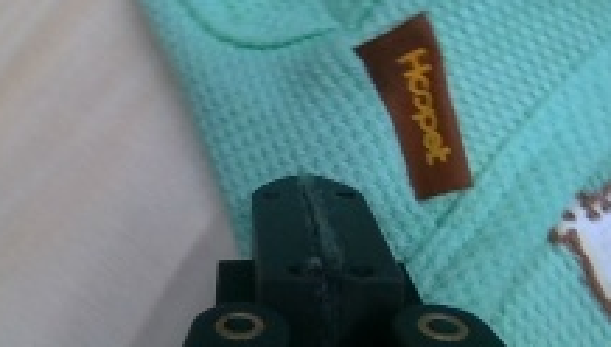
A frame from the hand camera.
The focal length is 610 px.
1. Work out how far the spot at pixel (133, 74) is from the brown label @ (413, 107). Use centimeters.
My estimate is 6.0 cm.
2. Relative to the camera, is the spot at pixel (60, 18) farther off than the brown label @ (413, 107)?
Yes.
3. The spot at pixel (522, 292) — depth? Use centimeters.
9.5 cm, roughly.
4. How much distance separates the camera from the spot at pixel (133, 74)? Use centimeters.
Estimated at 12.7 cm.
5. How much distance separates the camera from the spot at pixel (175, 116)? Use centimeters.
It's about 12.3 cm away.
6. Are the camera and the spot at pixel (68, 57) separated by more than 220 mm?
No.
